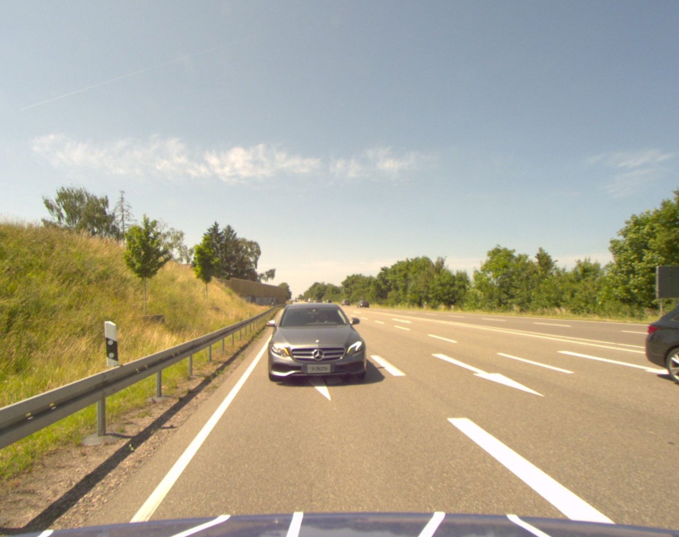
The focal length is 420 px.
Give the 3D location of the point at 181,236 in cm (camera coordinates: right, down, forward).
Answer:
(-2780, -543, 7061)

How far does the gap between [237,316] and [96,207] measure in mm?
37980

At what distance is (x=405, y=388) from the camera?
7.68m

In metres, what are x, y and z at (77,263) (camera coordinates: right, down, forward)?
(-12.76, -0.21, 19.08)

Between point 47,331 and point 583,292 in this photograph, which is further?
point 583,292

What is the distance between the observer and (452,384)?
26.7ft

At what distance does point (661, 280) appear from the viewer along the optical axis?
22.4m

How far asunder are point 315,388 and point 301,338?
1023 millimetres

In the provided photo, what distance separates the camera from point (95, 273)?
19589mm

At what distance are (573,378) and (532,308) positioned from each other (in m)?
31.8

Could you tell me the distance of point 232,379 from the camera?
876cm

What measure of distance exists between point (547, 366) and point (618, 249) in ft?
80.0

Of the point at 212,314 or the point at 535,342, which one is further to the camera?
the point at 212,314

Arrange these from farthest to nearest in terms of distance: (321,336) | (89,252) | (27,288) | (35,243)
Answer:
(89,252) > (35,243) > (27,288) > (321,336)

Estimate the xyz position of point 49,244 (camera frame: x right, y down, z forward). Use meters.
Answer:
(-14.13, -1.15, 19.05)

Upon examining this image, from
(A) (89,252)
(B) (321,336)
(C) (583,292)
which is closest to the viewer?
(B) (321,336)

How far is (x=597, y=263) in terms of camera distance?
3704 cm

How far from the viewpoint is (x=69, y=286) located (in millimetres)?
17354

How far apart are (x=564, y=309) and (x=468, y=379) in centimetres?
3139

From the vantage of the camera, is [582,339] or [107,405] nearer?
[107,405]

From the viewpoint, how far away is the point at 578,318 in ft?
90.6

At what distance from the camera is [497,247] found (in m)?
45.6

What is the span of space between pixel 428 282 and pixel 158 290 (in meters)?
45.4
